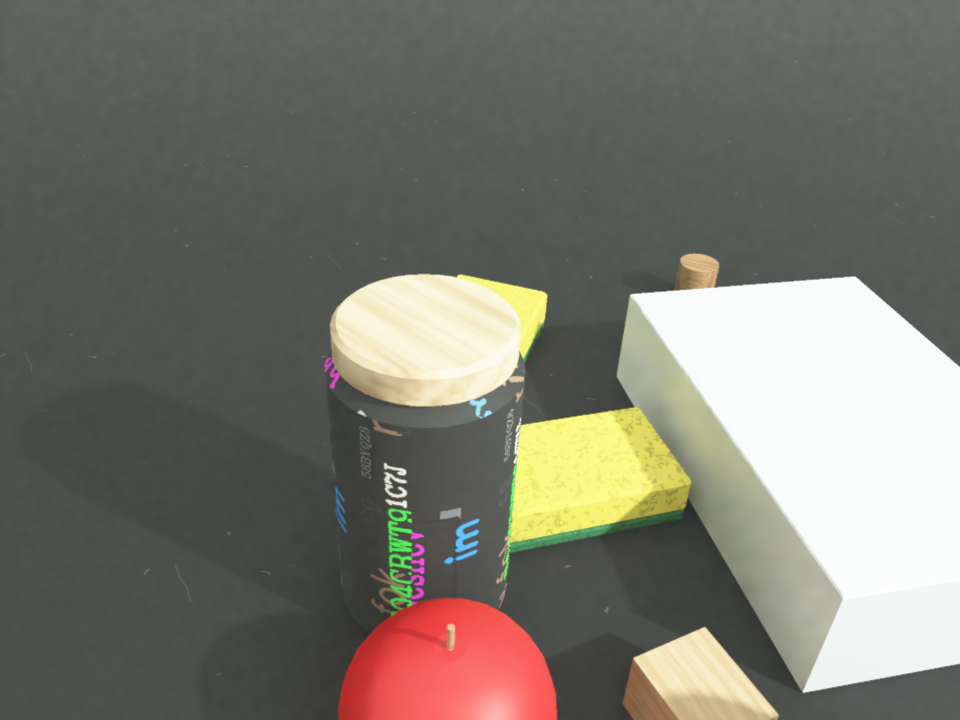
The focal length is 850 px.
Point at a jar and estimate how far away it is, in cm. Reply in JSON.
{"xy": [423, 442], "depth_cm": 28.9}
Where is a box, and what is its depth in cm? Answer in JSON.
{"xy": [814, 464], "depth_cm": 37.6}
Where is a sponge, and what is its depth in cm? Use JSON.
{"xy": [593, 479], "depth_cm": 41.1}
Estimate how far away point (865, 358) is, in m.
0.448
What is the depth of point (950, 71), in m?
1.127
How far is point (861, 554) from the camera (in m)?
0.334
